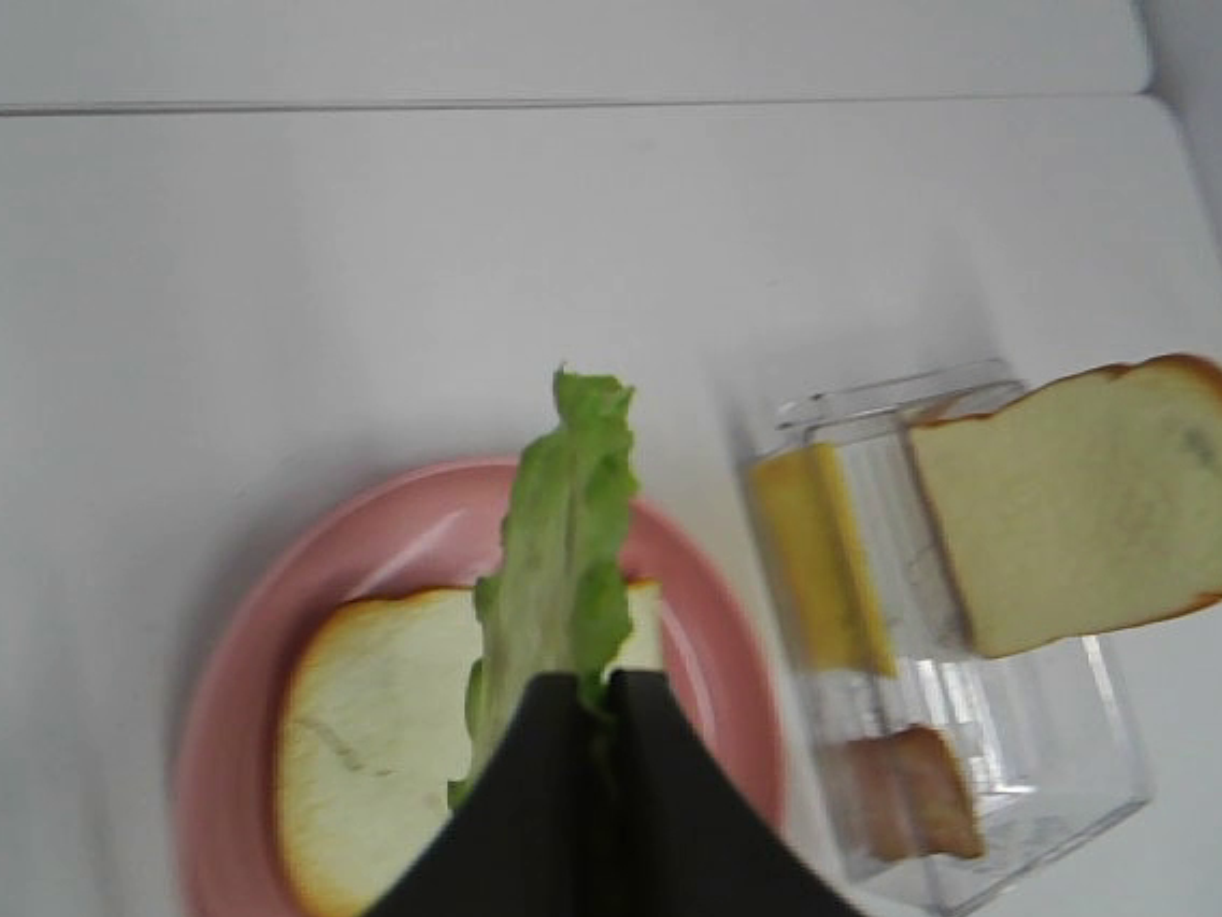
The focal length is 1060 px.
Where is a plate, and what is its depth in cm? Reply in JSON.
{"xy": [418, 532], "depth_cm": 35.6}
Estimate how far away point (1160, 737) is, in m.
0.539
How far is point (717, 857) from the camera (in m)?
0.080
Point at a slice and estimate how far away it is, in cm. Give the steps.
Location: (1106, 504)
Endpoints: (1072, 377), (1144, 620)
Size in the image = sqrt((1144 - 1072)^2 + (620 - 377)^2) = 253 px
True size: about 10.0 cm
Depth = focal length * true size / size in the image = 1060 * 10.0 / 253 = 41.9 cm
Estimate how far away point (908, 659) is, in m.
0.467
